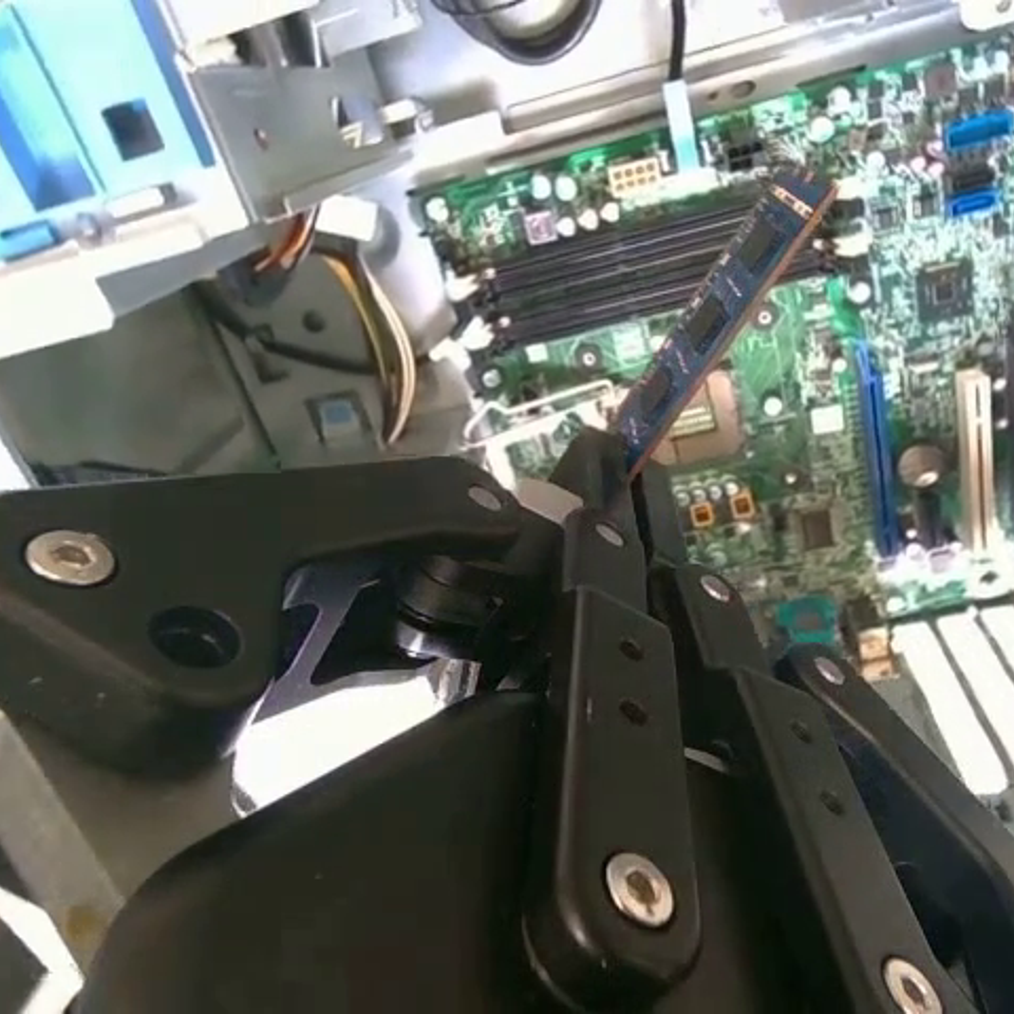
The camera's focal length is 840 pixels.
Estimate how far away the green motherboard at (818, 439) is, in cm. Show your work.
Real span ~ 25.1 cm
Edges: (735, 110), (878, 675)
Apparent span = sqrt((878 - 735)**2 + (675 - 110)**2) = 583 px
Depth = focal length * real span / apparent span = 840 * 25.1 / 583 = 36.2 cm
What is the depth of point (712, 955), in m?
0.067
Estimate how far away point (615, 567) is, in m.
0.112
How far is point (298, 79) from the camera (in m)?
0.240
